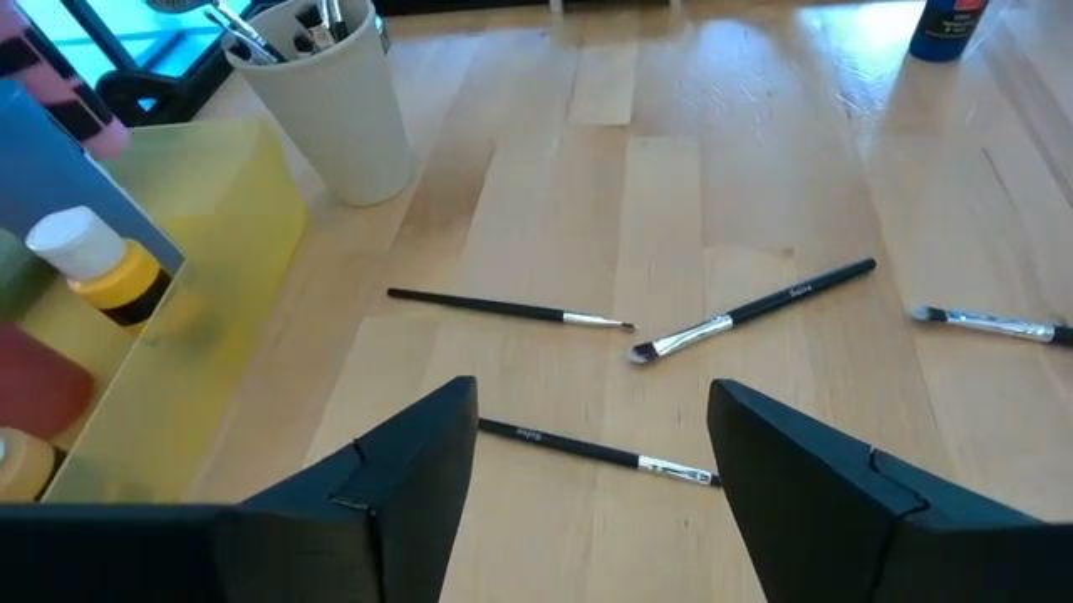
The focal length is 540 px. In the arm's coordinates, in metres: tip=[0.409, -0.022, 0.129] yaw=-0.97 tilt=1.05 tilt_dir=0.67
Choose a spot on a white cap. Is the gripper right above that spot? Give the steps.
White cap: pixel (72, 240)
Going straight down, the gripper lands at: (609, 574)
Offset right in the image ≈ -0.212 m
Offset up in the image ≈ 0.110 m
Image right, in the arm's axes = (cos(yaw), sin(yaw)) = (cos(-0.97), sin(-0.97)) = (0.565, -0.825)
Image up, in the arm's axes = (-sin(yaw), cos(yaw)) = (0.825, 0.565)
Move = offset right · image right + offset up · image up = -0.212 · (0.565, -0.825) + 0.110 · (0.825, 0.565) = (-0.029, 0.237) m
New position = tip + move = (0.409, -0.022) + (-0.029, 0.237) = (0.380, 0.215) m
Length of the move = √((-0.029)² + 0.237²) = 0.239 m
Lined up (within 0.02 m)? 0.239 ≥ 0.02, so no
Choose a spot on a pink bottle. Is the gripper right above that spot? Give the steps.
Pink bottle: pixel (36, 64)
Going straight down, the gripper lands at: (609, 574)
Offset right in the image ≈ -0.248 m
Offset up in the image ≈ 0.193 m
Image right, in the arm's axes = (cos(yaw), sin(yaw)) = (cos(-0.97), sin(-0.97)) = (0.565, -0.825)
Image up, in the arm's axes = (-sin(yaw), cos(yaw)) = (0.825, 0.565)
Move = offset right · image right + offset up · image up = -0.248 · (0.565, -0.825) + 0.193 · (0.825, 0.565) = (0.019, 0.314) m
New position = tip + move = (0.409, -0.022) + (0.019, 0.314) = (0.428, 0.292) m
Length of the move = √(0.019² + 0.314²) = 0.315 m
Lined up (within 0.02 m)? 0.315 ≥ 0.02, so no
